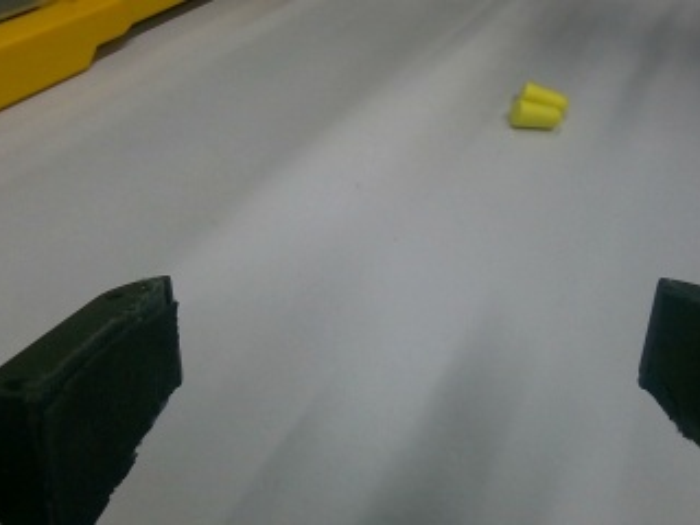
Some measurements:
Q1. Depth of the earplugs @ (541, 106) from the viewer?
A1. The photo places the earplugs @ (541, 106) at a depth of 0.226 metres.

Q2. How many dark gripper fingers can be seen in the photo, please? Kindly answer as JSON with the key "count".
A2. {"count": 2}

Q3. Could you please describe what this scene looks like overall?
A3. The view looks down on a mostly bare, pale grey-white surface with soft shadows across it. Small yellow foam pieces lie close together towards the upper right, and part of a larger orange-yellow object shows in the upper left corner. Dark gripper fingers come into view at the lower left and right edges.

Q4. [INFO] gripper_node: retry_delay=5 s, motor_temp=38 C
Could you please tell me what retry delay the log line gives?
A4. The log line gives a retry delay of 5 s.

